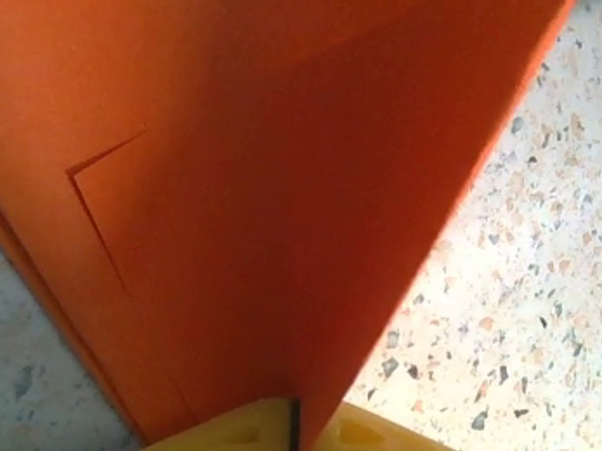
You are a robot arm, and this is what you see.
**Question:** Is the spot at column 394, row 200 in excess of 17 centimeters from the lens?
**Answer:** no

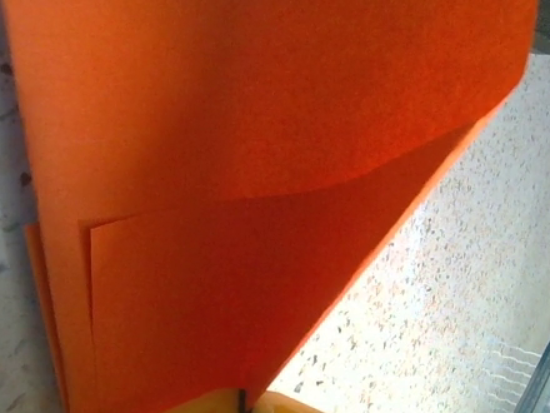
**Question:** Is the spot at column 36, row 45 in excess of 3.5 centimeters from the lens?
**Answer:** yes

